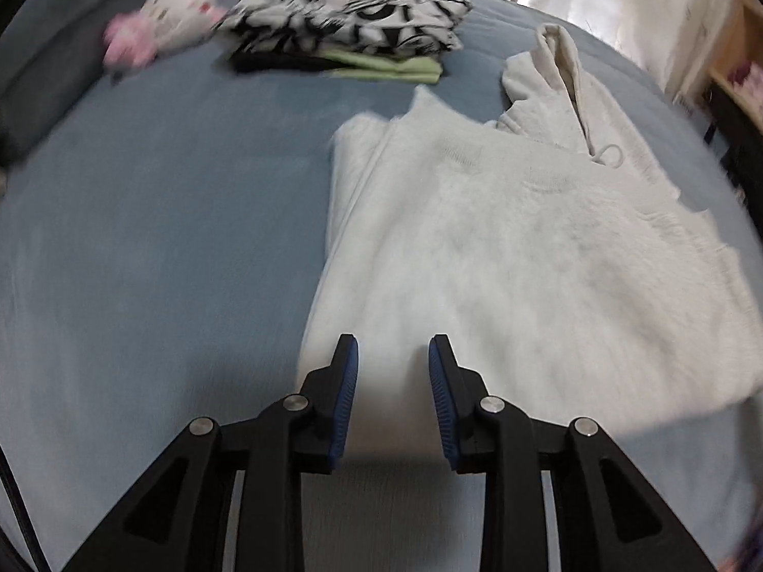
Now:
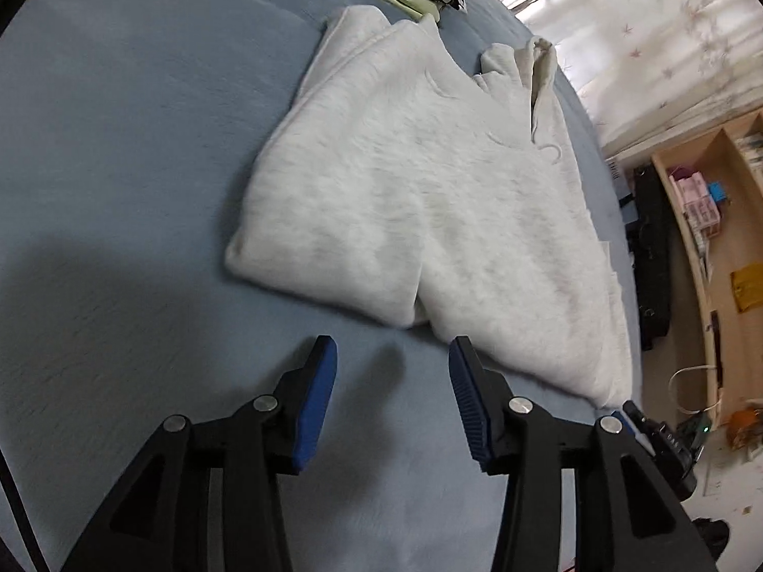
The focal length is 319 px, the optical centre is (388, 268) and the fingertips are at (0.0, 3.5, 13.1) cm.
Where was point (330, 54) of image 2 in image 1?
[339, 201]
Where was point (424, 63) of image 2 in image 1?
[429, 157]
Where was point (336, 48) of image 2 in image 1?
[340, 190]
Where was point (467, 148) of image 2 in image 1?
[513, 223]
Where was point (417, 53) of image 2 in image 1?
[415, 154]
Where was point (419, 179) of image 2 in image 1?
[464, 302]
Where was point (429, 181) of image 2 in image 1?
[476, 298]
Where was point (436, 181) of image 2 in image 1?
[484, 292]
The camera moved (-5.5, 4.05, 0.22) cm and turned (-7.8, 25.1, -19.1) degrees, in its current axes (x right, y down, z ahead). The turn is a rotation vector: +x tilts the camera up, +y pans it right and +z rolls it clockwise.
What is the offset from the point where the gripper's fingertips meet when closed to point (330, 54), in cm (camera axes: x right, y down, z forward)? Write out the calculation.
In image 1: (339, 201)
Lens distortion: too large to triangulate
Depth ≈ 16.6 cm
Right of the camera ≈ -3.6 cm
Down from the camera ≈ -13.5 cm
Offset = (right, down, depth) - fingertips = (-3.6, -13.5, 16.6) - (0.0, 3.5, 13.1) = (-3.6, -17.0, 3.5) cm
Between the fingers? no
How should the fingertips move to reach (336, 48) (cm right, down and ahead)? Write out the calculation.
In image 1: (340, 190)
Lens distortion: too large to triangulate
Depth ≈ 16.9 cm
Right of the camera ≈ -3.4 cm
Down from the camera ≈ -14.3 cm
Offset = (right, down, depth) - fingertips = (-3.4, -14.3, 16.9) - (0.0, 3.5, 13.1) = (-3.4, -17.8, 3.8) cm
Between the fingers? no
